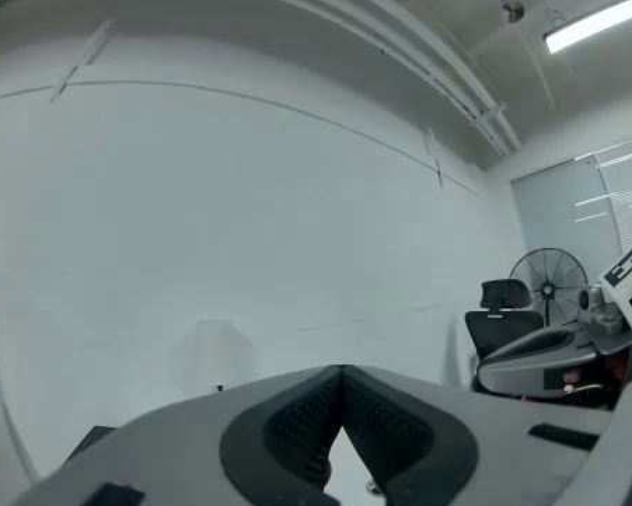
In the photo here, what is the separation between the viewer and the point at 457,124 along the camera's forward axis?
2.080m

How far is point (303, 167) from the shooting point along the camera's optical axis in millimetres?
957

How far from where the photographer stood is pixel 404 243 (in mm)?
1143

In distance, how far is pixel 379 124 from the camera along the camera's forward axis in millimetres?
1301

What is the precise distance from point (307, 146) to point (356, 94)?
2.368 ft

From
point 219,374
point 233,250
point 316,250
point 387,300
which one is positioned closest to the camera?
point 219,374

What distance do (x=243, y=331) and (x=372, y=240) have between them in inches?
28.46

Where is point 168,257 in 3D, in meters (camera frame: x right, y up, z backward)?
(-0.500, -0.010, -0.655)

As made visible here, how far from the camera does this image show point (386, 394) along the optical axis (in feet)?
0.224

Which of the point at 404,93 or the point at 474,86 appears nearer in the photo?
the point at 474,86

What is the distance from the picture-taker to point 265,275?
78.5 cm

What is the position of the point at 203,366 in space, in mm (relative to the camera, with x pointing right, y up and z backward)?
(-318, -309, -515)

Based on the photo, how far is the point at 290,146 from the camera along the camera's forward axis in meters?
0.952

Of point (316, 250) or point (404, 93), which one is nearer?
point (316, 250)

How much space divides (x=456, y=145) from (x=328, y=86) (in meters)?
1.617

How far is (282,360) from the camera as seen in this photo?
73.6 centimetres

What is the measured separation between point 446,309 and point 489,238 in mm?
1214

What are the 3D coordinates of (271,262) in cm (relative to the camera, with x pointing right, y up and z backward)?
(-17.2, -3.7, -80.5)

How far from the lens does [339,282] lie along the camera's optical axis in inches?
35.80

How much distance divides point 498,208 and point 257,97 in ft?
8.838

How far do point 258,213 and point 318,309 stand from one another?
45.0 centimetres

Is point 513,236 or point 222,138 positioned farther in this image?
point 513,236

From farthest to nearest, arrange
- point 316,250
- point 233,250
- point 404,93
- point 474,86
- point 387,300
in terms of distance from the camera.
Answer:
point 404,93, point 474,86, point 387,300, point 316,250, point 233,250
